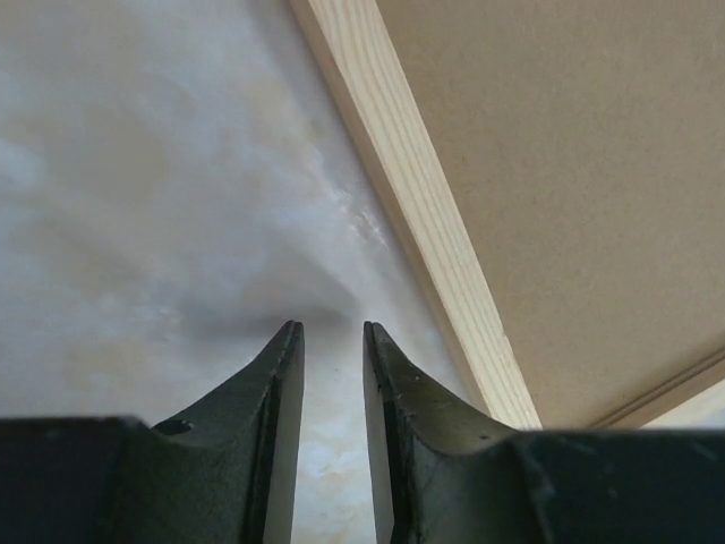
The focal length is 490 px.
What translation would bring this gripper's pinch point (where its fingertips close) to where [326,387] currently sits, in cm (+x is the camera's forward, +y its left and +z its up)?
(1.5, 0.3, -1.9)

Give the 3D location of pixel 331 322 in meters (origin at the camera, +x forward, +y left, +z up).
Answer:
(0.157, 0.010, -0.016)

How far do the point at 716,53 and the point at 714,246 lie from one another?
0.068 meters

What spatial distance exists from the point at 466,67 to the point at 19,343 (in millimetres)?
150

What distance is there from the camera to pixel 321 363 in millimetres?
160

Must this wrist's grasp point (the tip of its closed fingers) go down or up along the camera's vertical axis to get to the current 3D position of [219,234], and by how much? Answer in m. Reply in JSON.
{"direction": "up", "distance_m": 0.030}

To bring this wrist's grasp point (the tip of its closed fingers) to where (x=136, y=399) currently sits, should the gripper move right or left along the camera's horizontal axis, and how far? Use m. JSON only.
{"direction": "left", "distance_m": 0.061}

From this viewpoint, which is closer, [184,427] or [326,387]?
[184,427]

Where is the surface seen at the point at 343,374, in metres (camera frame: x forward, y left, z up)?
(0.164, 0.007, -0.034)

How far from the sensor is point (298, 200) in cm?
14.1

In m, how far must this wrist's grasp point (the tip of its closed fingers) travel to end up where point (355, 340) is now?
0.014

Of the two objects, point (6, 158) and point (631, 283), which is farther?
point (631, 283)

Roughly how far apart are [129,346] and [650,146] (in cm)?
17.9

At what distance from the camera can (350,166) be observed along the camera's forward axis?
0.142m

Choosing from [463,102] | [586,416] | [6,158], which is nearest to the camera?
[6,158]

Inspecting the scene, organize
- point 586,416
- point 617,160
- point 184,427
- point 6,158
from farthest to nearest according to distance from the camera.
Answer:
1. point 586,416
2. point 617,160
3. point 6,158
4. point 184,427

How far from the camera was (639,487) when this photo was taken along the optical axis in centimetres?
3.2

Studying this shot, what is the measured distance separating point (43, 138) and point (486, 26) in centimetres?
12.3

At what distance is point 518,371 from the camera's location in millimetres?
185

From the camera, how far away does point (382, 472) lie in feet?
0.354

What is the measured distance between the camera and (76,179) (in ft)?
0.406

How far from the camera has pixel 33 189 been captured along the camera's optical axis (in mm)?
121

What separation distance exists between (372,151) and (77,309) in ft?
0.314

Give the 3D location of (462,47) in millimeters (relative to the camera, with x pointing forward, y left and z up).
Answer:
(140, -28, 64)

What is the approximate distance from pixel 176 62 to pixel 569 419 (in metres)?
0.188

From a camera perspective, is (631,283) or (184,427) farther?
(631,283)

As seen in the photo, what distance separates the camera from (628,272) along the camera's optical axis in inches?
7.21
